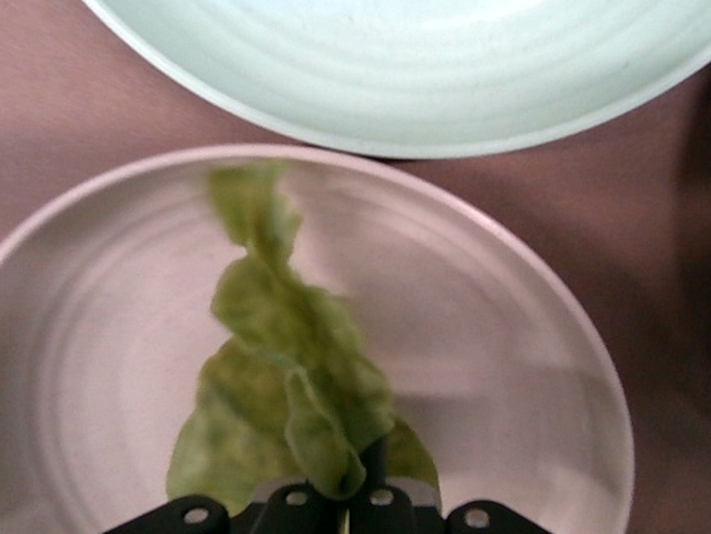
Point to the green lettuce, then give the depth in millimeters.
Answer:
(281, 338), 142 millimeters

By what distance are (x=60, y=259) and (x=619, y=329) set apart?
0.529ft

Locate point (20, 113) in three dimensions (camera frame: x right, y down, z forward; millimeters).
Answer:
(-94, -43, 165)

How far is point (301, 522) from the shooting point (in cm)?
11.4

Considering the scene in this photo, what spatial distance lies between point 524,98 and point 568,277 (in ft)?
0.189

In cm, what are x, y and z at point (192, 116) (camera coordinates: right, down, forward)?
(-4.5, -4.2, 16.1)

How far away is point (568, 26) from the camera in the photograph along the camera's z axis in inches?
5.33

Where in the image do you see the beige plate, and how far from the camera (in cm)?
(564, 338), 14.9 cm

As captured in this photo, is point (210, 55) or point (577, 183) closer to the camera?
point (210, 55)

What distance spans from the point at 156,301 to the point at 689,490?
0.594ft

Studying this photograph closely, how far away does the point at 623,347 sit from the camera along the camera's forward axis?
0.171 metres

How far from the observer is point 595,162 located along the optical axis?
0.154m

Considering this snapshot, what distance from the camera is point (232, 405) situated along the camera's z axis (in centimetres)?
15.8

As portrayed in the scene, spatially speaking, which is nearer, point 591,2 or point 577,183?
point 591,2

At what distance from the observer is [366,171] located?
13.4 cm

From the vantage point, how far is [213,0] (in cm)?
13.7

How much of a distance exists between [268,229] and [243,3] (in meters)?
0.055

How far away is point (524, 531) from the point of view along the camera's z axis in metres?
0.107

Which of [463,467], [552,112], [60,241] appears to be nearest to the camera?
[552,112]
